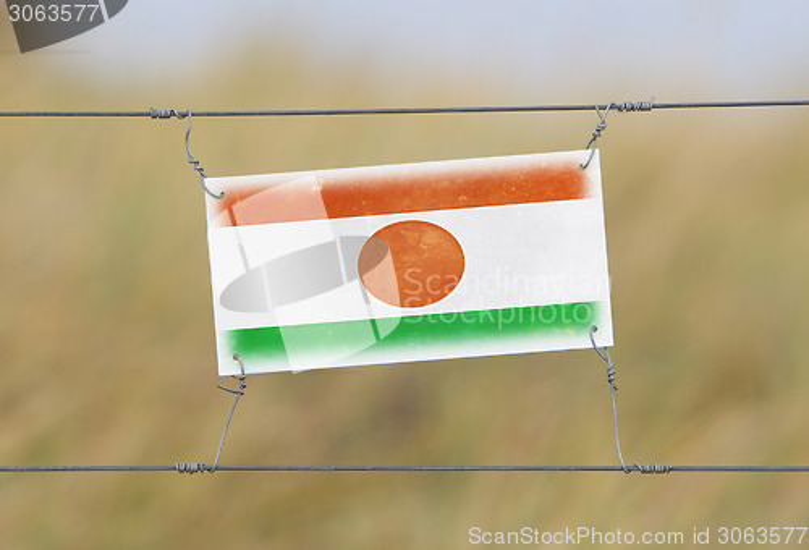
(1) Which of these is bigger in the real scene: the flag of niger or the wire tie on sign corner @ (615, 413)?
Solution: The flag of niger
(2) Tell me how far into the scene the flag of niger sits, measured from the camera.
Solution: ~90.3 centimetres
